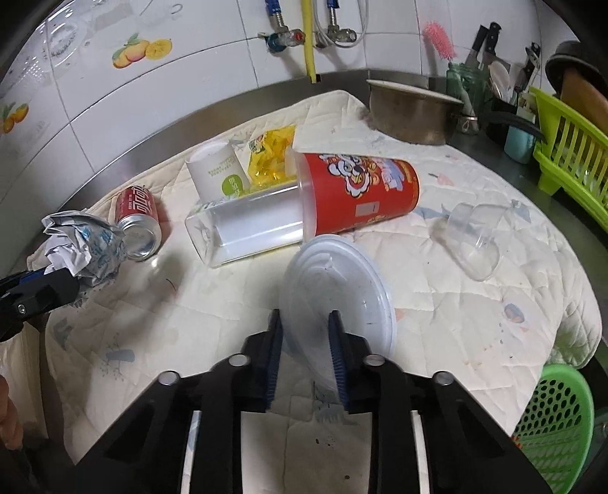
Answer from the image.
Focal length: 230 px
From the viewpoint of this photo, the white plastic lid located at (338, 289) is 13 cm away.
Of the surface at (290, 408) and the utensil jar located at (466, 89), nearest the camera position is the surface at (290, 408).
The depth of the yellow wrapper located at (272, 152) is 28 cm.
